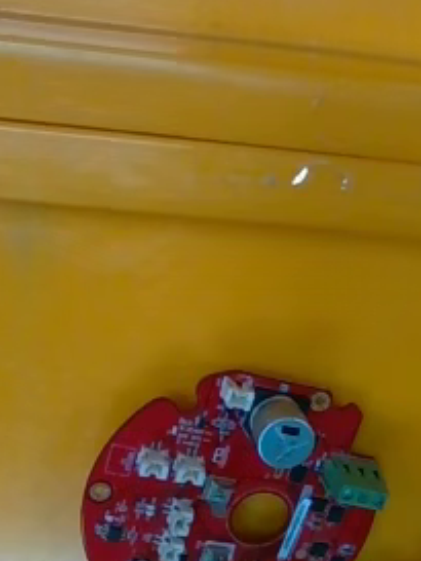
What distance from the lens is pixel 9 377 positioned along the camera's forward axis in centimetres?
23.8

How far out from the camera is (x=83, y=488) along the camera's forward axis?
0.248 m

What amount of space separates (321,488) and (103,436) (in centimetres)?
6.8

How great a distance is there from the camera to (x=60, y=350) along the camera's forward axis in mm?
236

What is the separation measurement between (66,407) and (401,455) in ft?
0.339

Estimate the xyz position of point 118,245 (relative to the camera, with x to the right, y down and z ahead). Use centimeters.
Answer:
(-2.5, -0.9, 22.7)

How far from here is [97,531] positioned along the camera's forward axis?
241 millimetres

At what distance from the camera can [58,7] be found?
21.5cm

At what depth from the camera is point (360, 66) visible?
213mm

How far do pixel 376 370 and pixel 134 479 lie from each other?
7.9 centimetres

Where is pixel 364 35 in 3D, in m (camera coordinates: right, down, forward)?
(0.041, -0.064, 0.216)

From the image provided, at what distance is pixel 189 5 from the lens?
0.703 feet

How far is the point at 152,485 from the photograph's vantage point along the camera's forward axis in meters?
0.237

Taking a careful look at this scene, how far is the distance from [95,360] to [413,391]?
0.095 meters

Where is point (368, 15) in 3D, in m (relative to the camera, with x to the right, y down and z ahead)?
(0.042, -0.069, 0.214)

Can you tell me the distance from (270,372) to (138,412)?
0.132ft

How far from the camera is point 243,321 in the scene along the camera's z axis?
23.3 cm

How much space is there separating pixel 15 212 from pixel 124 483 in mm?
84
